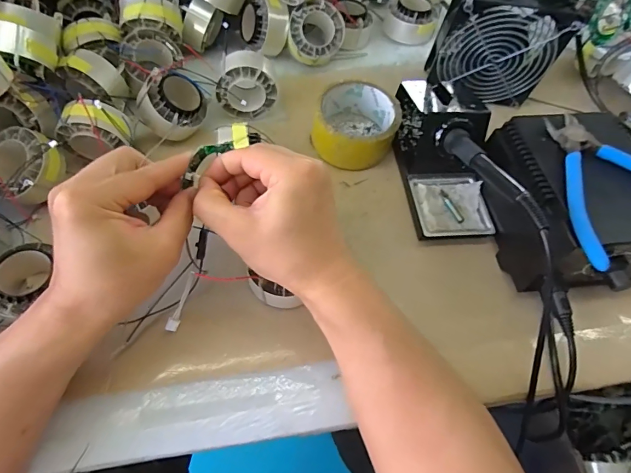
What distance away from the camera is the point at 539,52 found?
44.4 centimetres

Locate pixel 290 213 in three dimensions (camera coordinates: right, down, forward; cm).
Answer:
(-1.7, -1.4, 26.1)

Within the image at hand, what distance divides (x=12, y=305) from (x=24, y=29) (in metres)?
0.252

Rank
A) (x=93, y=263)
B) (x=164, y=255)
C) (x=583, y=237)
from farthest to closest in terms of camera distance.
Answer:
(x=583, y=237)
(x=164, y=255)
(x=93, y=263)

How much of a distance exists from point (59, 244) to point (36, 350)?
65 mm

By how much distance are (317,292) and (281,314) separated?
0.118 meters

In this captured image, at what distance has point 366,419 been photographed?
0.289m

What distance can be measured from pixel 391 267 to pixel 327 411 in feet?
0.459

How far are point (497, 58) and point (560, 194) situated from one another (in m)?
0.195

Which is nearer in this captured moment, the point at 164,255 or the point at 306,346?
the point at 164,255

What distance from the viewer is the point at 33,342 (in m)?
0.235

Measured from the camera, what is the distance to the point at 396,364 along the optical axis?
0.865 feet

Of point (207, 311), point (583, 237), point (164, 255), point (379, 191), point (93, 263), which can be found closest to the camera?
point (93, 263)

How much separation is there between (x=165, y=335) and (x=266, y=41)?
1.145 feet

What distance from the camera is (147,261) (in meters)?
0.248

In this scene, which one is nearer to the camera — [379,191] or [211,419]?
[211,419]

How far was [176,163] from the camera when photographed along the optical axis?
0.284 m

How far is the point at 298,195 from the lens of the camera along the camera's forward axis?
26.0cm

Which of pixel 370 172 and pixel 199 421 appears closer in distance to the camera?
pixel 199 421

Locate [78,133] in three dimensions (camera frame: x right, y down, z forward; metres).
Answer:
(-0.218, -0.095, 0.362)

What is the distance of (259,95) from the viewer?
1.449ft

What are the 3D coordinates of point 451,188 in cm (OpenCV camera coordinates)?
(13.4, -4.7, 41.9)

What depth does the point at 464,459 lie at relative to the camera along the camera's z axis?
26.2 cm
